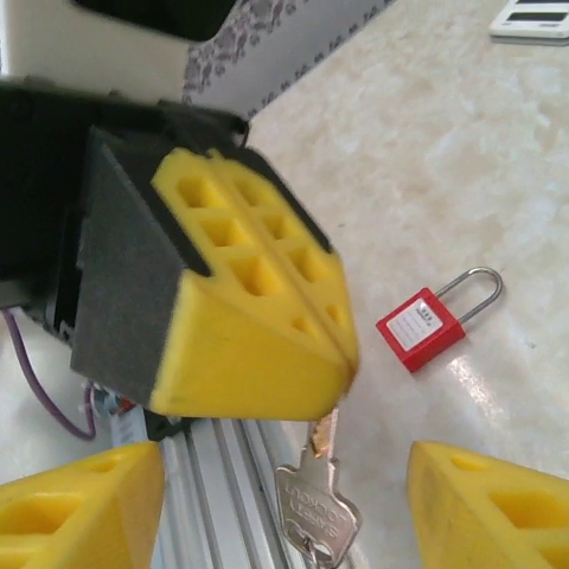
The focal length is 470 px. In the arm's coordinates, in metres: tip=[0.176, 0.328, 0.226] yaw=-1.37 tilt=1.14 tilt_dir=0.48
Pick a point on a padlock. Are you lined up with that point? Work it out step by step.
Padlock: pixel (420, 328)
Going straight down, the gripper lands at: (317, 479)
Gap right in the image ≈ -0.011 m (measured parallel to the ground, though from here the point appears right of the landing spot)
Gap up in the image ≈ 0.132 m
Image right, in the arm's axes = (cos(yaw), sin(yaw)) = (cos(-1.37), sin(-1.37)) = (0.199, -0.980)
Image up, in the arm's axes = (-sin(yaw), cos(yaw)) = (0.980, 0.199)
Move = gap right × image right + gap up × image up = -0.011 × (0.199, -0.980) + 0.132 × (0.980, 0.199) = (0.127, 0.037) m
Target = tip + move = (0.176, 0.328) + (0.127, 0.037) = (0.303, 0.365) m
Length of the move = √(0.127² + 0.037²) = 0.132 m
Lined up (within 0.02 m)? 0.132 ≥ 0.02, so no
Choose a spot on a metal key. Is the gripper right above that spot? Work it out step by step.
Metal key: pixel (320, 520)
Going straight down, the gripper lands at: (317, 479)
Gap right in the image ≈ -0.005 m
Gap up in the image ≈ -0.007 m
Image right, in the arm's axes = (cos(yaw), sin(yaw)) = (cos(-1.37), sin(-1.37)) = (0.199, -0.980)
Image up, in the arm's axes = (-sin(yaw), cos(yaw)) = (0.980, 0.199)
Move = gap right × image right + gap up × image up = -0.005 × (0.199, -0.980) + (-0.007) × (0.980, 0.199) = (-0.008, 0.004) m
Target = tip + move = (0.176, 0.328) + (-0.008, 0.004) = (0.168, 0.332) m
Length of the move = √((-0.008)² + 0.004²) = 0.009 m
Lined up (within 0.02 m)? 0.009 < 0.02, so yes
